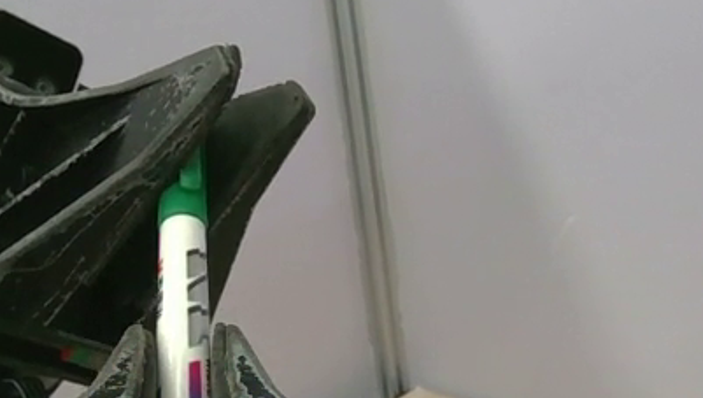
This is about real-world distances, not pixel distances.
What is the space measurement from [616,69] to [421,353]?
0.44 m

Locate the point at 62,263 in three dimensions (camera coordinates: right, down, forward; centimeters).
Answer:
(-6.8, 1.5, 16.9)

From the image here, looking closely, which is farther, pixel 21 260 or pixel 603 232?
pixel 603 232

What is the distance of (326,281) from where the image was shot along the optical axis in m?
0.97

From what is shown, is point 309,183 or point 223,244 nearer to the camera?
point 223,244

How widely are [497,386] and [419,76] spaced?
0.38 m

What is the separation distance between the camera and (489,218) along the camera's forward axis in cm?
89.0

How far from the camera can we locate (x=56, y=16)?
69.6cm

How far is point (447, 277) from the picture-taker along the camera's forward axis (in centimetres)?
95.5

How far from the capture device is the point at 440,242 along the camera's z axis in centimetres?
95.0

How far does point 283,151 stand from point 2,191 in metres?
0.08

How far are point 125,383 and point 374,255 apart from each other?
91.0cm

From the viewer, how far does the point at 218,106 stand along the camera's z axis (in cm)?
15.9

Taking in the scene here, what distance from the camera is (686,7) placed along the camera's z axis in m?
0.70

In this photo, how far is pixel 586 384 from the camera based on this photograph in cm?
85.8

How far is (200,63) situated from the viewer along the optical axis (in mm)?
160

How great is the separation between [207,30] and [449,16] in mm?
261

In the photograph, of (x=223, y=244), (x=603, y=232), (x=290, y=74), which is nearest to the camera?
(x=223, y=244)

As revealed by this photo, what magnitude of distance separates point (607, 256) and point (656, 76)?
182 mm

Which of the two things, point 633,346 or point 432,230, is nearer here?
point 633,346

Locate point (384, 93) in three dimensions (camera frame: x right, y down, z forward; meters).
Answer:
(0.035, -0.127, 0.952)

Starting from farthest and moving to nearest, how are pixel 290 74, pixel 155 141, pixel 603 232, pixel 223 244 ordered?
pixel 290 74 > pixel 603 232 > pixel 223 244 > pixel 155 141

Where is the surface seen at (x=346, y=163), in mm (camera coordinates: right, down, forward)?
(-11, -44, 980)
